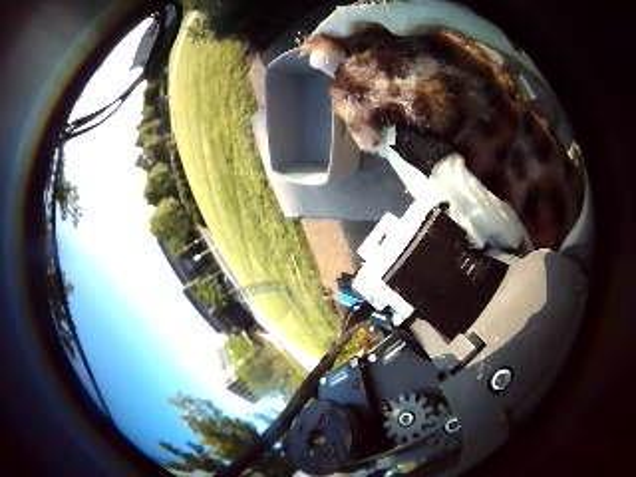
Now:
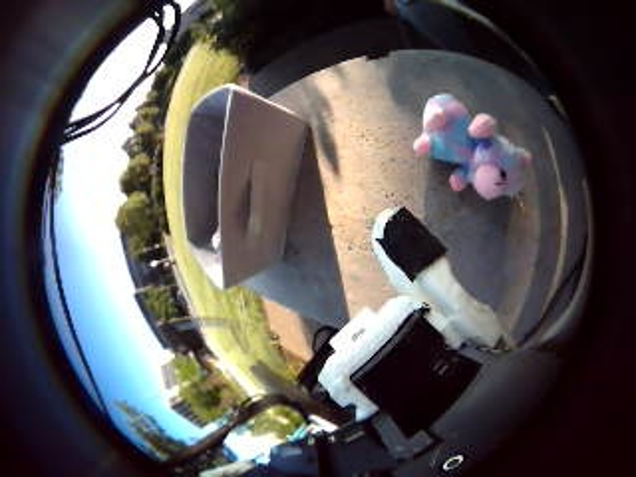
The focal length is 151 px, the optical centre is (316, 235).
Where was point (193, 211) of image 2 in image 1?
[275, 143]
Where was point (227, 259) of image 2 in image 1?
[335, 149]
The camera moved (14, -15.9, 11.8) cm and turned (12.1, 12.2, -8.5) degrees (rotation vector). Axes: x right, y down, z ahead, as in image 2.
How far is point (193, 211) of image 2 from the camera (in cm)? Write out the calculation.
Same point in image 1: (275, 143)
Lens distortion: too large to triangulate
Depth ≈ 32.6 cm
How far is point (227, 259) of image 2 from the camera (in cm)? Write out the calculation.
Same point in image 1: (335, 149)
Lens distortion: too large to triangulate
Depth ≈ 22.3 cm
